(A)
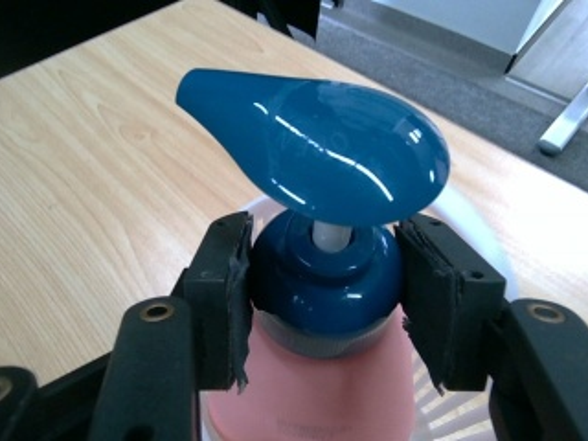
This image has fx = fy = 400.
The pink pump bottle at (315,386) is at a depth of 0.089m.
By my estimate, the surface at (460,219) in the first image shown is 0.112m from the camera.
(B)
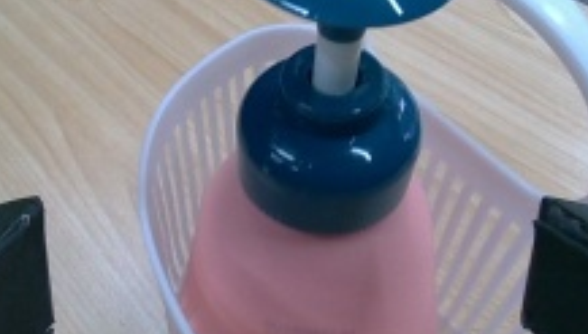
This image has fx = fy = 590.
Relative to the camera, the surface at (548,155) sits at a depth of 0.292m.
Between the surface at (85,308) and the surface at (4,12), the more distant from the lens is the surface at (4,12).
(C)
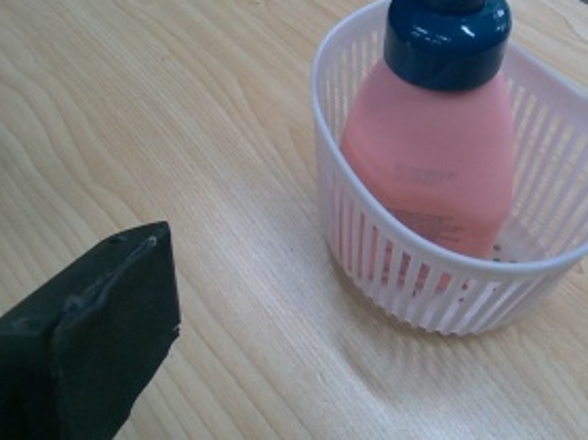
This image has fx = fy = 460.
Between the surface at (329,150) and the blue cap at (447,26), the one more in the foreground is the blue cap at (447,26).
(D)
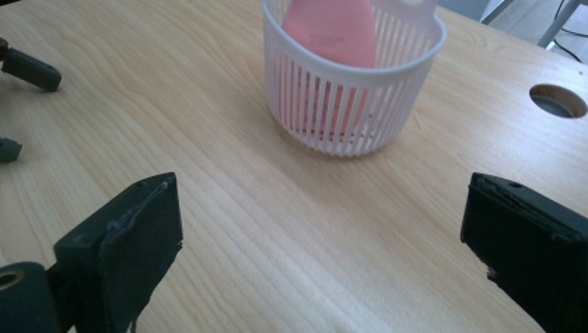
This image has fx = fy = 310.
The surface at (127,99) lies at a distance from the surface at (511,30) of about 1.836m.
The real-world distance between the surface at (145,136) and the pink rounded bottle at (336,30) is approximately 0.177m.
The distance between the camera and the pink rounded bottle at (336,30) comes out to 0.183m.
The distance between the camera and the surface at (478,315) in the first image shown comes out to 0.072m.
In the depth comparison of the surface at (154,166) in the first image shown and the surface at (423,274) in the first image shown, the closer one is the surface at (423,274) in the first image shown.
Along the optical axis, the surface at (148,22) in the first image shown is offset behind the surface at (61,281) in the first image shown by 0.186m.
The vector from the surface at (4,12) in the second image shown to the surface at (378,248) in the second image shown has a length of 0.302m.
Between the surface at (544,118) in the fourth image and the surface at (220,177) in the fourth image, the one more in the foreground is the surface at (220,177) in the fourth image.
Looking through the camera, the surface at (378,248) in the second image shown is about 0.129m away.
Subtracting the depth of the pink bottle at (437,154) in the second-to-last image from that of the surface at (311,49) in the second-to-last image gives 0.188m.
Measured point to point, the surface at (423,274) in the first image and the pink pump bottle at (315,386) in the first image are 0.035m apart.
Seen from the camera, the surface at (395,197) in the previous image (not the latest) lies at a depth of 0.160m.
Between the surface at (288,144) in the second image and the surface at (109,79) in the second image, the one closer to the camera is the surface at (288,144) in the second image.
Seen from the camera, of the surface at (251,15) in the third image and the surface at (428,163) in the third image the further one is the surface at (251,15) in the third image.
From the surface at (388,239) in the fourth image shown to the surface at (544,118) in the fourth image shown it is 0.205m.
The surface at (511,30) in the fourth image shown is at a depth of 1.495m.
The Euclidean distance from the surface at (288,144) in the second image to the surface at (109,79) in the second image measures 0.220m.
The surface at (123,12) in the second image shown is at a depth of 0.341m.
